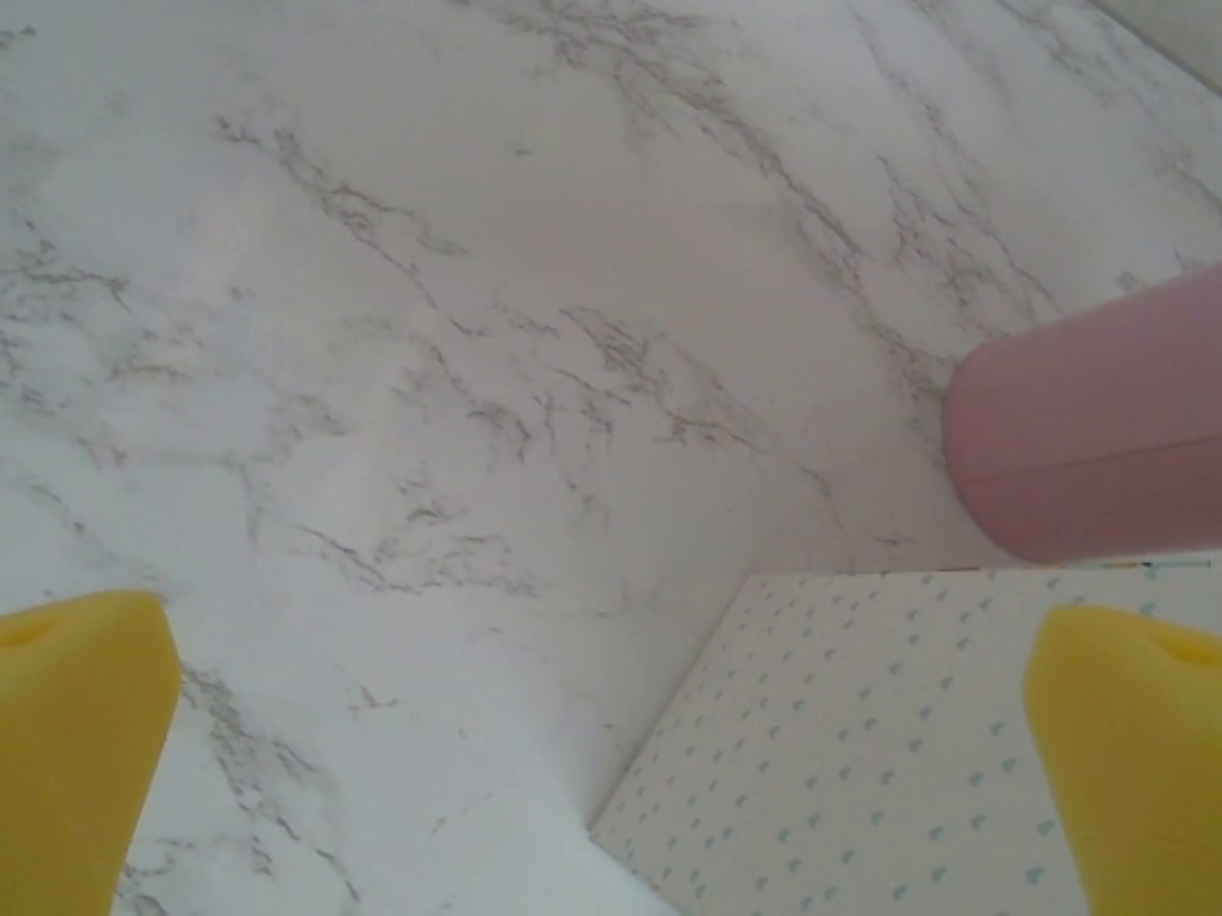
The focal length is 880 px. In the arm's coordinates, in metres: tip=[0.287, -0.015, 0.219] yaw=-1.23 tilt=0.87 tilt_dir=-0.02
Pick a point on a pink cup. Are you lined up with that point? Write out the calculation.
Pink cup: pixel (1144, 421)
Where the gripper would land if lowered vertically: (355, 639)
Error right in the picture ≈ 0.248 m
Error up in the picture ≈ 0.074 m
Picture right, in the arm's axes = (cos(yaw), sin(yaw)) = (cos(-1.23), sin(-1.23)) = (0.334, -0.942)
Picture up, in the arm's axes = (-sin(yaw), cos(yaw)) = (0.942, 0.334)
Move = error right · picture right + error up · picture up = 0.248 · (0.334, -0.942) + 0.074 · (0.942, 0.334) = (0.153, -0.209) m
Target = tip + move = (0.287, -0.015) + (0.153, -0.209) = (0.440, -0.224) m
Length of the move = √(0.153² + (-0.209)²) = 0.259 m
Lined up (within 0.02 m)? 0.259 ≥ 0.02, so no
